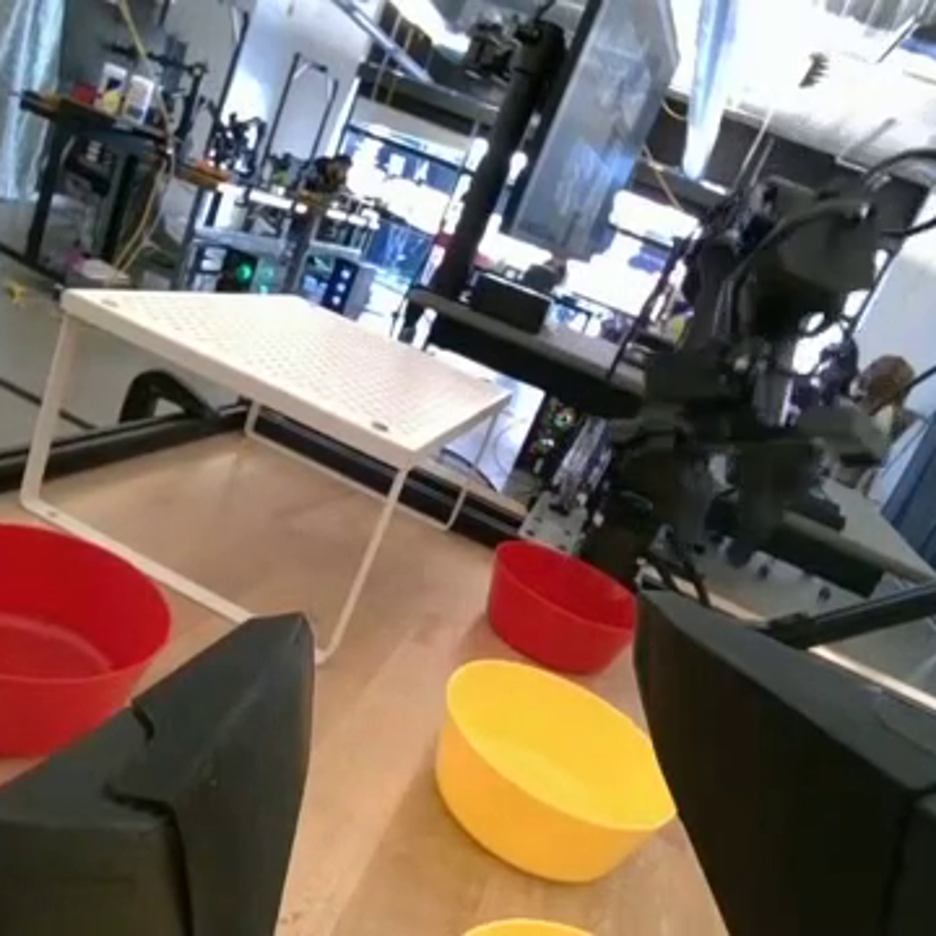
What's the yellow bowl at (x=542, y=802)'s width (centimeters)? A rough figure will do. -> 11 cm
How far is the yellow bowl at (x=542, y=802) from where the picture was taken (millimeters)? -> 348 mm
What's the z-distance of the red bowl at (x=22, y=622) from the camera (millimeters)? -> 394 mm
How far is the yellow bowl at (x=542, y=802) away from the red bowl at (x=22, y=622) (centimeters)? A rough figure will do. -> 25 cm
